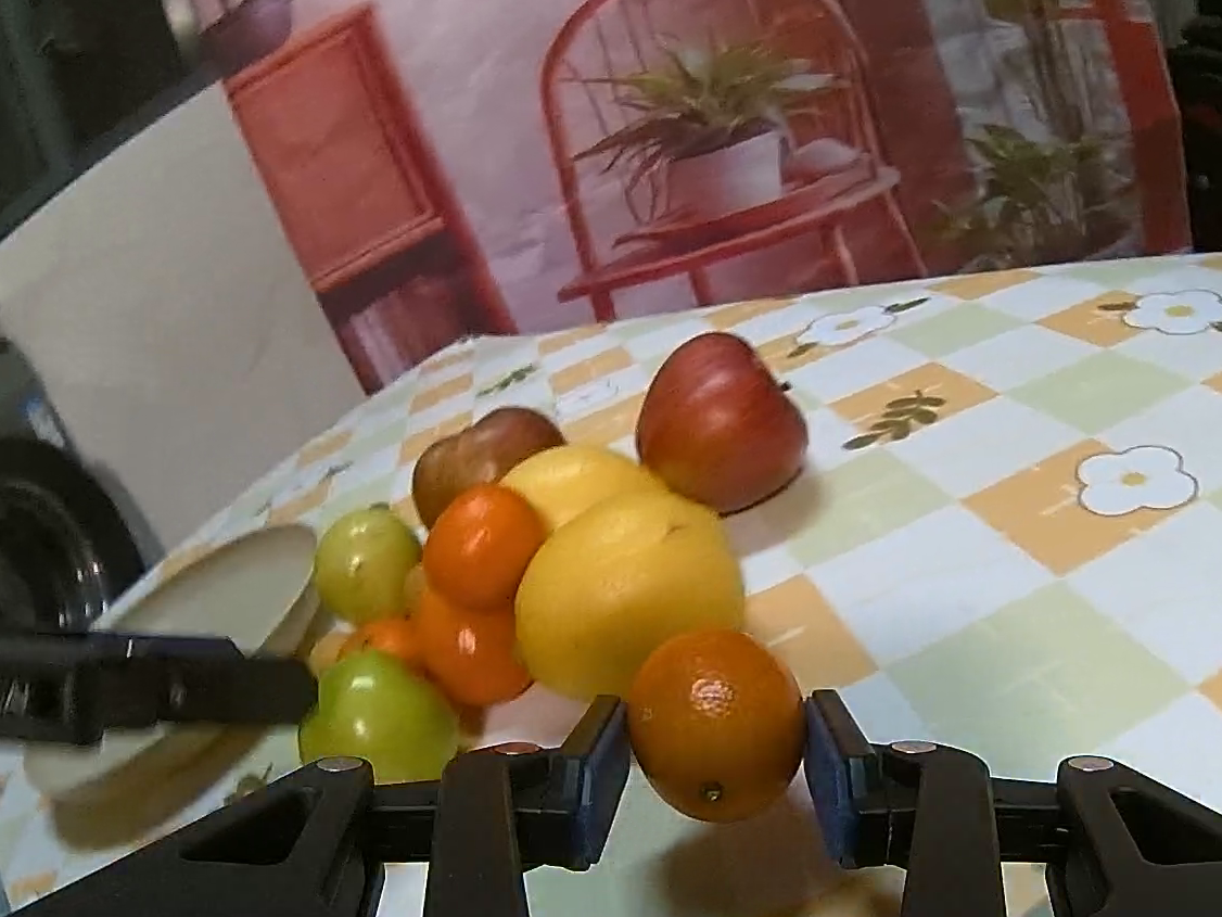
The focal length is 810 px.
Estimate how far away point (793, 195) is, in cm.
96.3
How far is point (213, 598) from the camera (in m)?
0.391
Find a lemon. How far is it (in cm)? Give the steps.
Position in the image: (641, 569)
Edges: (521, 652), (724, 531)
Span in the image = √((724 - 521)² + (652 - 531)²) = 236 px
Actual span ≈ 6.2 cm
Distance from the camera = focal length · actual span / span in the image = 810 · 6.2 / 236 = 21.3 cm
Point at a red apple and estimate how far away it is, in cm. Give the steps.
Position in the image: (720, 432)
Edges: (665, 361), (766, 497)
Span in the image = √((766 - 665)² + (497 - 361)²) = 169 px
Actual span ≈ 6.0 cm
Distance from the camera = focal length · actual span / span in the image = 810 · 6.0 / 169 = 28.8 cm
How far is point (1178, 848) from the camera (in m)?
0.073
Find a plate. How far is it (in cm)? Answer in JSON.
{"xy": [255, 594], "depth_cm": 38.1}
